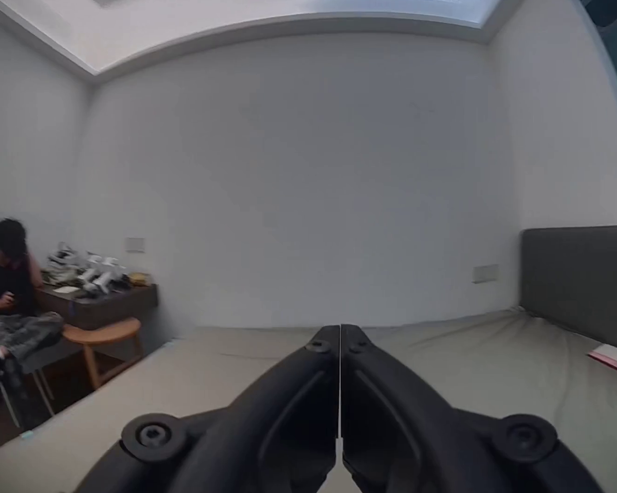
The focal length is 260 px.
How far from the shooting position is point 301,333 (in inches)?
54.40

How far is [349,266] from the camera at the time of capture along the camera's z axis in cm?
140.3

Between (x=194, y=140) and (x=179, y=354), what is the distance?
120.9cm

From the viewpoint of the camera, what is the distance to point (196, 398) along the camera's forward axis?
0.791 meters

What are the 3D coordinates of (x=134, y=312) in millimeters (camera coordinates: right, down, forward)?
(-1000, 404, 1300)

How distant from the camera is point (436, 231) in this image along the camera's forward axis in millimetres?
1341

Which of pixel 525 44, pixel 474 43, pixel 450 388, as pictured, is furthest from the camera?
pixel 474 43

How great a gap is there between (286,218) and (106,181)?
141.1cm

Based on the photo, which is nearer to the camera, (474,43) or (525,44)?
(525,44)

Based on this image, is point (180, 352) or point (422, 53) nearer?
point (180, 352)

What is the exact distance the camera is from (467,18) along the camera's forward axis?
1.108m

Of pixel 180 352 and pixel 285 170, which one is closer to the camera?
pixel 180 352

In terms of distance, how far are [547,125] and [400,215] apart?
39.51 inches

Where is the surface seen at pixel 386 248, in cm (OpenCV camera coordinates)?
(41.5, 1.6, 137.7)

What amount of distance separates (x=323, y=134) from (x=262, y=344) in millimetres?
1163

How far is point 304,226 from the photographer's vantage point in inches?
55.73

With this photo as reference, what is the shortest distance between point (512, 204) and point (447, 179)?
48.2 cm

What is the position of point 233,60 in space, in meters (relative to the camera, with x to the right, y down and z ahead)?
(-0.530, -1.194, 1.407)

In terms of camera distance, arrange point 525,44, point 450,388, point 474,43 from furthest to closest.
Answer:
point 474,43 → point 525,44 → point 450,388

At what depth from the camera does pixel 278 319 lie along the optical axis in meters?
1.464

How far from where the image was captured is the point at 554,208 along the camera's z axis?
968 millimetres

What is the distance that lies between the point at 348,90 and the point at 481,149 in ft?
2.906

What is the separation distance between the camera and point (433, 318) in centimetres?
137.3
